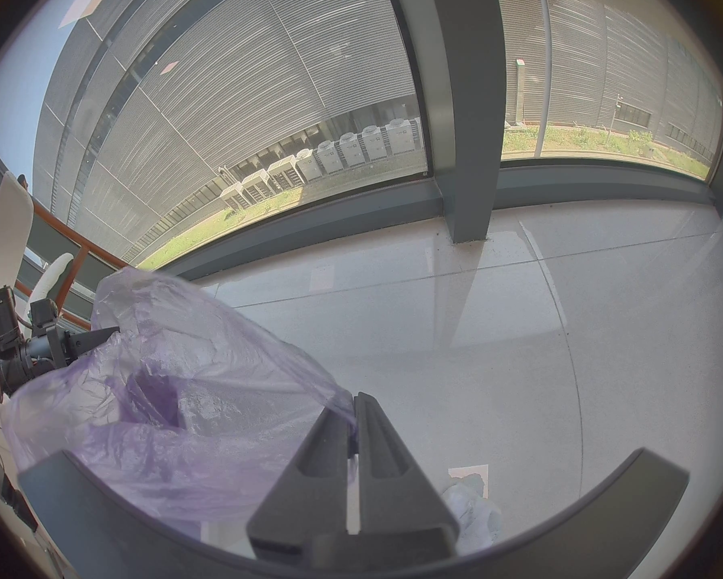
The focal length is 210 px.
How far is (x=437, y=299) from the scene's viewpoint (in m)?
0.34

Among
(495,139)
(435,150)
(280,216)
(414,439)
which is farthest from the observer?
(280,216)

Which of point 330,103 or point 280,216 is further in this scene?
point 280,216

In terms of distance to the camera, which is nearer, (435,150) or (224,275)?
(435,150)

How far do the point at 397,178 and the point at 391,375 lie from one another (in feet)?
1.30

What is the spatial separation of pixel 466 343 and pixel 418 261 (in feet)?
0.56

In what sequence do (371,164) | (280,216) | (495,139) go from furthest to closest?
(280,216), (371,164), (495,139)

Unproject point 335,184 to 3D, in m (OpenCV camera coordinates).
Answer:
(-0.058, -0.240, 0.448)

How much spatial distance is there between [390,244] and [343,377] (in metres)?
0.27

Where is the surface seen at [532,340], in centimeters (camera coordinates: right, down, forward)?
(26.0, 7.7, 26.0)

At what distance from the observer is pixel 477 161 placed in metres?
0.22

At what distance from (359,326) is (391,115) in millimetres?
390

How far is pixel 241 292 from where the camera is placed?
0.50m

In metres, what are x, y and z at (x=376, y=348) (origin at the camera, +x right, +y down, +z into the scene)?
(0.024, 0.096, 0.336)

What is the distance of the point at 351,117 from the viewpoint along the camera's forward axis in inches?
12.64

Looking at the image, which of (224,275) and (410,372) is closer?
(410,372)

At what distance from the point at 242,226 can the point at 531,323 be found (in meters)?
0.71

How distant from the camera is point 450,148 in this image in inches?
9.24

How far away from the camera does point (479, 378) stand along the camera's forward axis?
0.27 m

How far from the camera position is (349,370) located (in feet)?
1.09

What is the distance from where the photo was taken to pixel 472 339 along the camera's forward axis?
11.55 inches

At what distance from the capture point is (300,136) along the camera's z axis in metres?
0.35

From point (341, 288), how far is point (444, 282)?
191 millimetres
